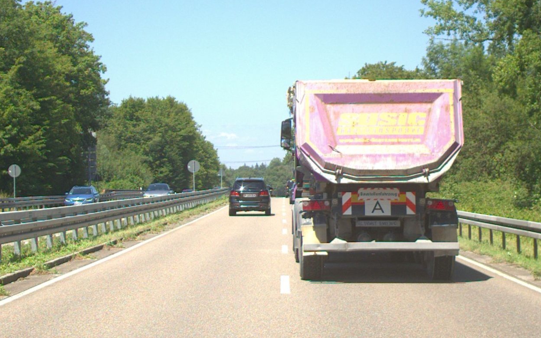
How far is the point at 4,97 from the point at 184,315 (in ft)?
203

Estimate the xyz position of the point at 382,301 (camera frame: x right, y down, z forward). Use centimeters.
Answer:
(148, 174, 1962)

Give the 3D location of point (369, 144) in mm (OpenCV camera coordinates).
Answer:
(1419, -347, 21289)

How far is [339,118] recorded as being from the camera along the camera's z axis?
21.4 m

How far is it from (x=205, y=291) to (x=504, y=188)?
43.0 metres

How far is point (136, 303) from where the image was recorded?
1928 centimetres

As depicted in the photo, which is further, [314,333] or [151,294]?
[151,294]

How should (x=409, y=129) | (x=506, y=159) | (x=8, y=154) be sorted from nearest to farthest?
(x=409, y=129)
(x=506, y=159)
(x=8, y=154)

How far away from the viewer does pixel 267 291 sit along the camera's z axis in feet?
69.7

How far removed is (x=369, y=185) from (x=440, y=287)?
205cm

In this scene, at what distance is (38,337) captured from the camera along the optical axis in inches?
592

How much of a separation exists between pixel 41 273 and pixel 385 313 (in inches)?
338

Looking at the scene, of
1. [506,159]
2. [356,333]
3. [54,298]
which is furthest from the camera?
[506,159]

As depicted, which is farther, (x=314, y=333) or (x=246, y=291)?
(x=246, y=291)

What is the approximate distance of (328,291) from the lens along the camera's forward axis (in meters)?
21.2

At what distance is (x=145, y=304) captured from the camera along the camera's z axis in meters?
19.1

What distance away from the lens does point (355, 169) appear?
833 inches

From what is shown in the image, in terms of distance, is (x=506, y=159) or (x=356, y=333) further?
(x=506, y=159)

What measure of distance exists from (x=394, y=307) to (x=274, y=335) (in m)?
3.64

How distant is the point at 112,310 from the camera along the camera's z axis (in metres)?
18.4

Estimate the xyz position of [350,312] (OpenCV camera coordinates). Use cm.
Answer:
(97, 172, 1797)

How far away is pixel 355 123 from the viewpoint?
21.4 meters

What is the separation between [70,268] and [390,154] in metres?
8.16
